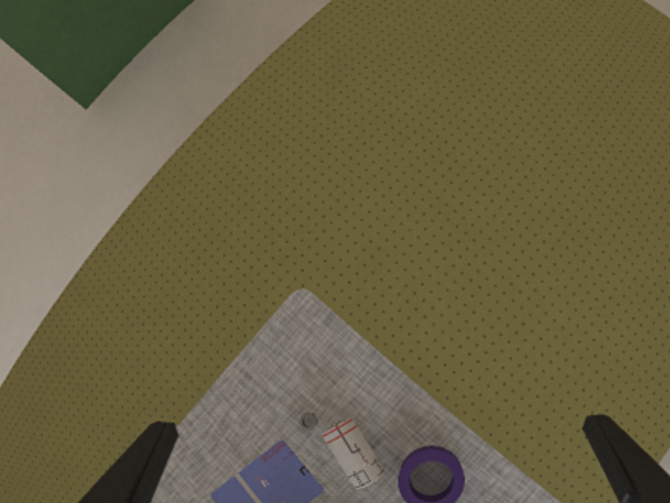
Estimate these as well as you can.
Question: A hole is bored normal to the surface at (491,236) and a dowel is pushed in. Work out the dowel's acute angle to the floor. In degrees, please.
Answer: 90

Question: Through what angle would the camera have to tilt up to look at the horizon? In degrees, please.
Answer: 72

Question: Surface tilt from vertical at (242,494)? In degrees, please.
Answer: 90

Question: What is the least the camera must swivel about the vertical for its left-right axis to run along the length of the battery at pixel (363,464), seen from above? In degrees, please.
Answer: 59

